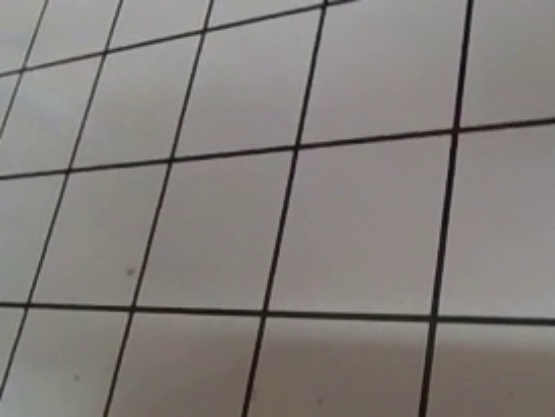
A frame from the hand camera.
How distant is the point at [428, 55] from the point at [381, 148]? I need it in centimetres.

I get 5.9 cm.

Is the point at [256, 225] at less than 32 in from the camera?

Yep.

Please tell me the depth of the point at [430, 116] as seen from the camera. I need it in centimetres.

Around 42.3 cm.

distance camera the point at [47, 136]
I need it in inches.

24.3 in or so.

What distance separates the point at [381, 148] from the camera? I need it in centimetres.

The depth is 43.4 cm.

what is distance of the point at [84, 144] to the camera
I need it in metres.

That's 0.587 m.

